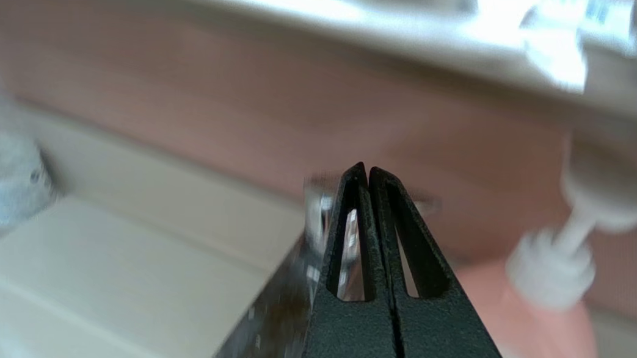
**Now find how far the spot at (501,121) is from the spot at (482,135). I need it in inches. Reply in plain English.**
The distance of the spot at (482,135) from the spot at (501,121) is about 0.5in.

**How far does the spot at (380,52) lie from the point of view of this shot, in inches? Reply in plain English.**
The spot at (380,52) sits 9.1in from the camera.

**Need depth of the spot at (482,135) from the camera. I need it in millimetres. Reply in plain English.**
Measured from the camera, the spot at (482,135) is 231mm away.

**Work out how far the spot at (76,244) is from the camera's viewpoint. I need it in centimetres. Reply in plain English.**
In this image, the depth of the spot at (76,244) is roughly 35.8cm.

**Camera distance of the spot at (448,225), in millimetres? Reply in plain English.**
The distance between the lens and the spot at (448,225) is 276mm.

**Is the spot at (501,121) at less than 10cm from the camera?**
No

